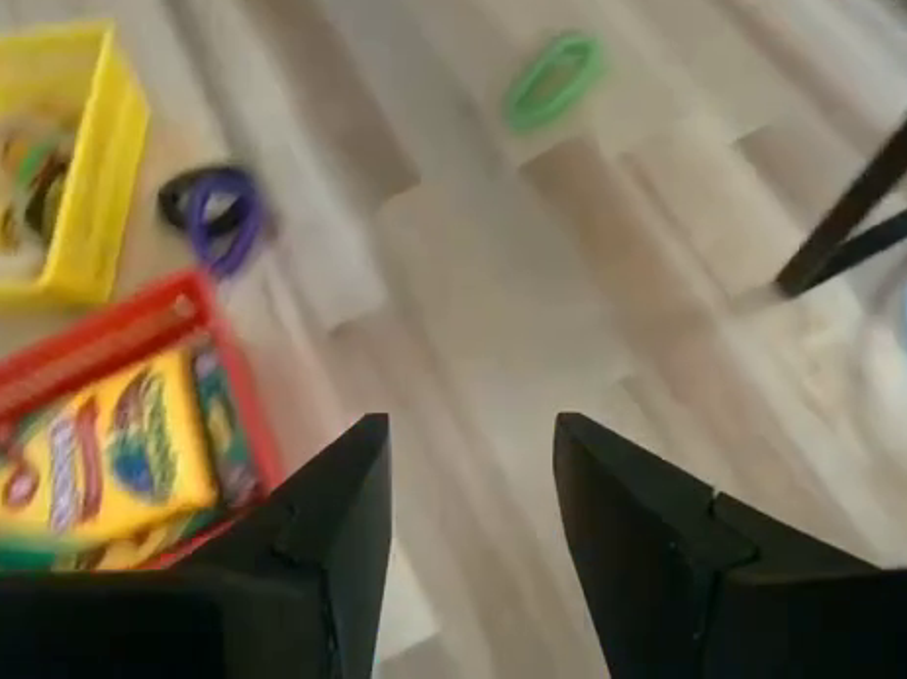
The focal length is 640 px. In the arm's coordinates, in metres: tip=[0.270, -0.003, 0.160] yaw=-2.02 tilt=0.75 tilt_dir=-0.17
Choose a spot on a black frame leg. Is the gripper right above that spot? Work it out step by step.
Black frame leg: pixel (902, 161)
Going straight down, the gripper lands at: (551, 513)
Offset right in the picture ≈ 0.111 m
Offset up in the picture ≈ 0.088 m
Picture right, in the arm's axes = (cos(yaw), sin(yaw)) = (cos(-2.02), sin(-2.02)) = (-0.434, -0.901)
Picture up, in the arm's axes = (-sin(yaw), cos(yaw)) = (0.901, -0.434)
Move = offset right × picture right + offset up × picture up = 0.111 × (-0.434, -0.901) + 0.088 × (0.901, -0.434) = (0.031, -0.138) m
Goal = tip + move = (0.270, -0.003) + (0.031, -0.138) = (0.301, -0.141) m
Distance to move = √(0.031² + (-0.138)²) = 0.141 m
Lined up (within 0.02 m)? 0.141 ≥ 0.02, so no
